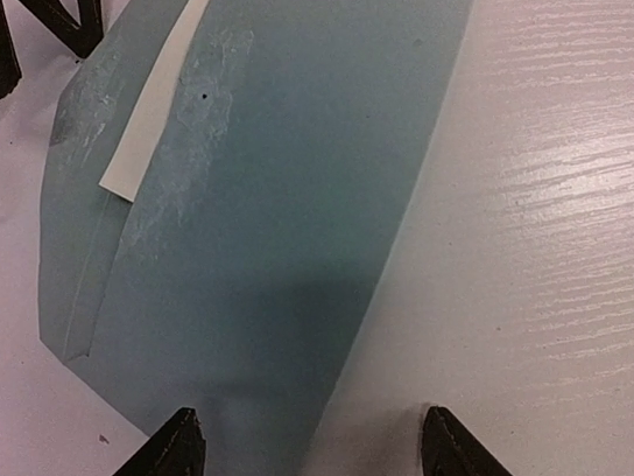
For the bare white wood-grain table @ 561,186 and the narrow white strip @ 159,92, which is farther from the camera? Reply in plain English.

Probably the narrow white strip.

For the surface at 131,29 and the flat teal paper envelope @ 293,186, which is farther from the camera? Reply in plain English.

Probably the surface at 131,29.

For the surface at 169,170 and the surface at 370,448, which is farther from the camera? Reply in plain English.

Probably the surface at 169,170.

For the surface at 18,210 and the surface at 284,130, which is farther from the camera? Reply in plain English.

Probably the surface at 18,210.

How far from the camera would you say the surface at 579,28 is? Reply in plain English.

8.6 centimetres or so.

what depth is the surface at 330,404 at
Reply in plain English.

Around 10.7 centimetres.

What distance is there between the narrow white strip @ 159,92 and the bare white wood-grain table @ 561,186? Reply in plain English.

It comes to 14.0 centimetres.

